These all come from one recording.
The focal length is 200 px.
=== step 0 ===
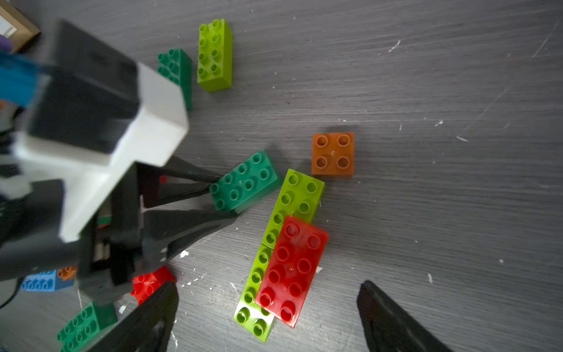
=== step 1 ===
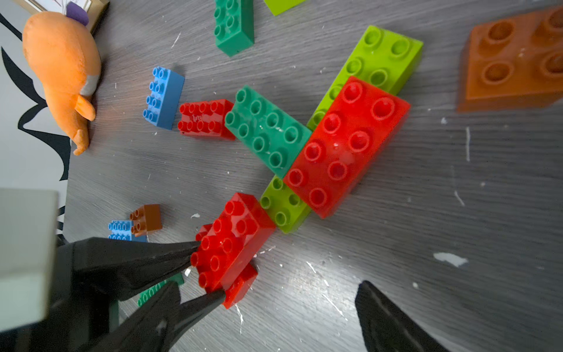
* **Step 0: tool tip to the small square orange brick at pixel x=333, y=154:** 10.4 cm
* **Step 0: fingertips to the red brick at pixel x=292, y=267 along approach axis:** 3.1 cm
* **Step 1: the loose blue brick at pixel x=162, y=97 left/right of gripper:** Left
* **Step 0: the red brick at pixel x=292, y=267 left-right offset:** Right: 1.4 cm
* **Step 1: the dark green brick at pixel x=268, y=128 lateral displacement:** Left: 0.3 cm
